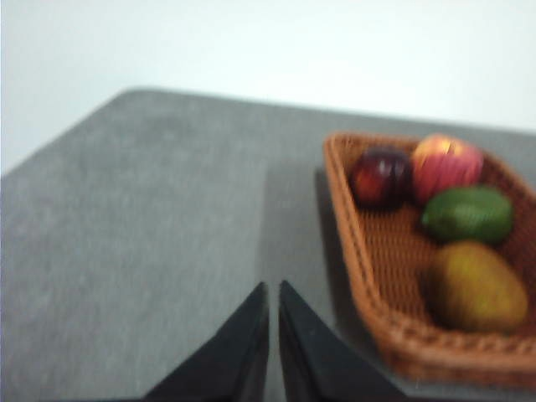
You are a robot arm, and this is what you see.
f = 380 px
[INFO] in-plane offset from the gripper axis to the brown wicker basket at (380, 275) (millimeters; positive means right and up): [85, -93]
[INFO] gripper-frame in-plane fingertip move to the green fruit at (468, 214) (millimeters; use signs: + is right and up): [164, -54]
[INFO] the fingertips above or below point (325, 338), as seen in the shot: above
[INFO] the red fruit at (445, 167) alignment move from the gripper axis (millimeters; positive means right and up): [163, -26]
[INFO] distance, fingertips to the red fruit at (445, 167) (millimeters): 298
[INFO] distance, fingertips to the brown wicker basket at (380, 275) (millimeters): 205
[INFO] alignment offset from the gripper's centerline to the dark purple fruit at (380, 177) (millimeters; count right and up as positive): [100, -34]
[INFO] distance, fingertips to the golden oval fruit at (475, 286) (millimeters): 177
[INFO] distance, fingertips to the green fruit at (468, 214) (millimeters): 261
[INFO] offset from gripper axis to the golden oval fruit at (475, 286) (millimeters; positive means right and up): [127, -66]
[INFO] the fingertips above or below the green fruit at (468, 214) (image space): below
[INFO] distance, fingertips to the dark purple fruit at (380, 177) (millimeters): 266
